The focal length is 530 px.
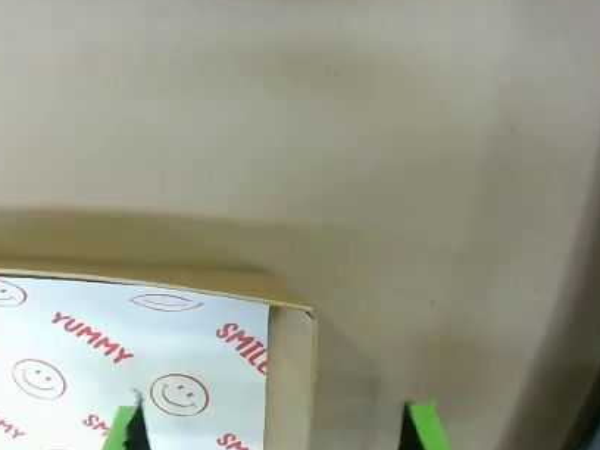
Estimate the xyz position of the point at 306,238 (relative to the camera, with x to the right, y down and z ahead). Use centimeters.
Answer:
(0.2, 0.3, 13.4)

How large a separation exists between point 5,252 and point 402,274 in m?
0.11

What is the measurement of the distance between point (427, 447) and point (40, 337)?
4.23 inches

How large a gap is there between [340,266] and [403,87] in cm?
4.8

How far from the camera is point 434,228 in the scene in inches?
5.21

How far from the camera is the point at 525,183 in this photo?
12.7cm

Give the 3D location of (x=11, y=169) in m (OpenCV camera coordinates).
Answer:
(-0.076, -0.016, 0.127)

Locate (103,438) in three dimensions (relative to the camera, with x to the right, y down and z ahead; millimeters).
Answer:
(-65, 71, 160)

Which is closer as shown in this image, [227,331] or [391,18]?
[391,18]

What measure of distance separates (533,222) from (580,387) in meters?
0.06

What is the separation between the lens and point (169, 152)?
0.13m

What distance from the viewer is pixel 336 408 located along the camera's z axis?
0.15m

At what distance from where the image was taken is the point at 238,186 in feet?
0.42

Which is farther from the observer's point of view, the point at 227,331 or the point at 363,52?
the point at 227,331

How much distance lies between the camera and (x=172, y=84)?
0.12m

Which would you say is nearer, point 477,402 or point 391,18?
point 391,18

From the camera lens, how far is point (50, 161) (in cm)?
12.6

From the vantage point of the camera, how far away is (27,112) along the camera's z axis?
0.12 m

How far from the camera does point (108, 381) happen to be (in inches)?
5.83

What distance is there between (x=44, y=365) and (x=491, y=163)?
13.7cm

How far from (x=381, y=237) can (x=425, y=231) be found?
0.01 meters
